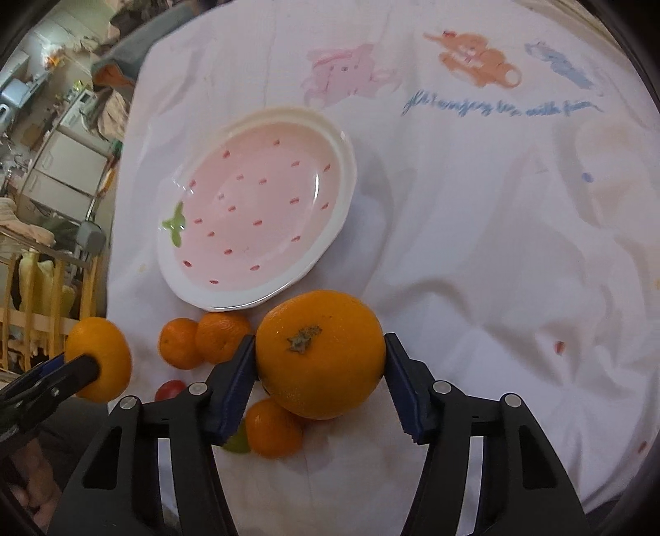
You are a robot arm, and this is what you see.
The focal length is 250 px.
From the camera, how far is the surface at (481, 390), in centimeters? Roughly is fine.
12
does the camera sit more than 30 centimeters from the green scrap @ (237, 443)
no
the depth at the surface at (404, 341), in centimeters? Roughly is fine.
14
Under 10 centimeters from the camera, the surface at (218, 274)?
no
Which would the camera see as farther away: the surface at (306, 198) or the surface at (435, 274)?
surface at (306, 198)
The surface at (333, 450) and the surface at (435, 125): which of them is farther from the lens?
surface at (435, 125)
